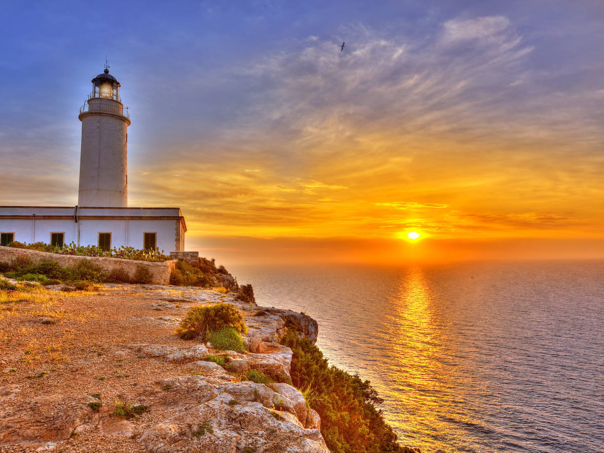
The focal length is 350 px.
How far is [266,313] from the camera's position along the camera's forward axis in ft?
42.2

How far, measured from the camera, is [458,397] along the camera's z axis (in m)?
23.1

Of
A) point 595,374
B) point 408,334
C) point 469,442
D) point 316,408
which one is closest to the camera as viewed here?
point 316,408

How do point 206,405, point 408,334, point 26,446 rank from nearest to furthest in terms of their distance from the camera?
point 26,446, point 206,405, point 408,334

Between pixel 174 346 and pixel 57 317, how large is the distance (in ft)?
12.6

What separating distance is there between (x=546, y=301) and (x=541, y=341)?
3614 cm

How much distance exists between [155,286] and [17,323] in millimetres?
8929

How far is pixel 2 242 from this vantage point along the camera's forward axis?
1047 inches

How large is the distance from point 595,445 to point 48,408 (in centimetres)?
2530

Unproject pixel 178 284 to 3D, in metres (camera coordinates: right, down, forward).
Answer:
(-6.86, 3.25, 18.78)

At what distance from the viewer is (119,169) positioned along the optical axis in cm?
3061

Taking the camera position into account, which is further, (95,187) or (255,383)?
(95,187)

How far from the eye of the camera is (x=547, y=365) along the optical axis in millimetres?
29343

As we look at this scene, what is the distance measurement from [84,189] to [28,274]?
695 inches

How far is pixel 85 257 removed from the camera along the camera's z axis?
16645mm

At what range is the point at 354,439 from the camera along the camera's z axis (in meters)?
8.38

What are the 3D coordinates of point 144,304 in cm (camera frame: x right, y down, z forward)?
(-547, 270, 1170)

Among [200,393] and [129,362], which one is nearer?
[200,393]

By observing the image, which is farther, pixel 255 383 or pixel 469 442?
pixel 469 442

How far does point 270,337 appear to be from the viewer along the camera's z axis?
388 inches

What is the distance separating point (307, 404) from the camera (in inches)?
233

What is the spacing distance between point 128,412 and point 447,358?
32.0 meters

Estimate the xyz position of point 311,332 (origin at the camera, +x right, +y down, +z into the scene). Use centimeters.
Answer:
(38, 469, 1528)
